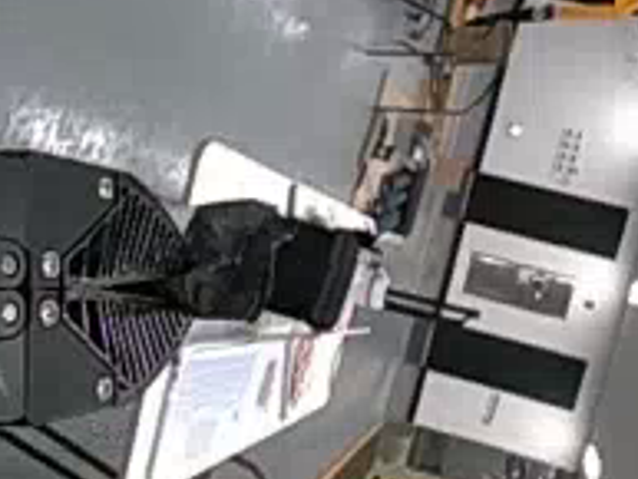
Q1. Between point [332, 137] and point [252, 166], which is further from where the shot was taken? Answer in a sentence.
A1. In this photo, of point [252, 166] and point [332, 137], the more distant one is point [332, 137].

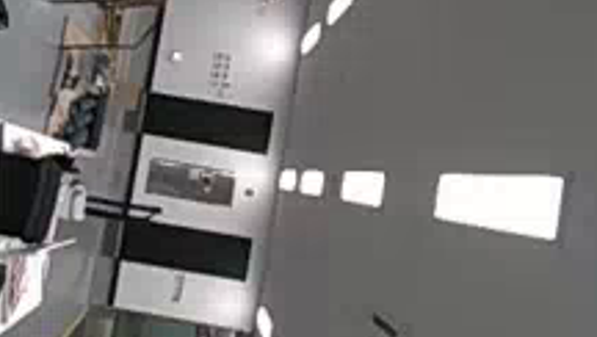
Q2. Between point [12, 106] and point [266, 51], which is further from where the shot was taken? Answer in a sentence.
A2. In this photo, of point [266, 51] and point [12, 106], the more distant one is point [266, 51].

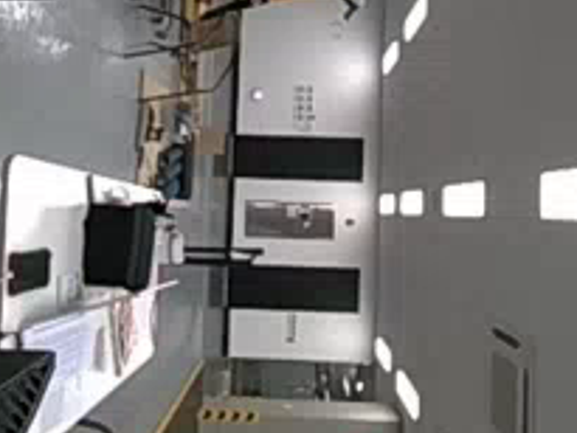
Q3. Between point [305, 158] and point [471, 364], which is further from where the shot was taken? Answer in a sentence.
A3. In this photo, of point [471, 364] and point [305, 158], the more distant one is point [305, 158].

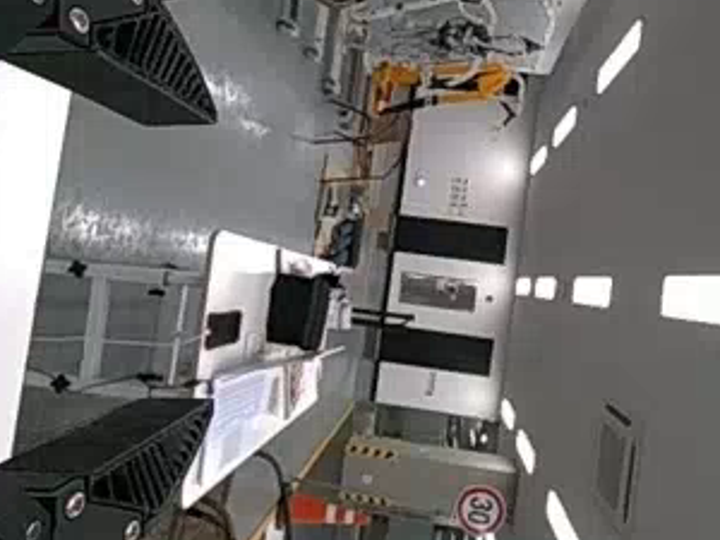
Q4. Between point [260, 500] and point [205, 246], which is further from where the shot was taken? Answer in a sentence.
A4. In this photo, of point [205, 246] and point [260, 500], the more distant one is point [260, 500].

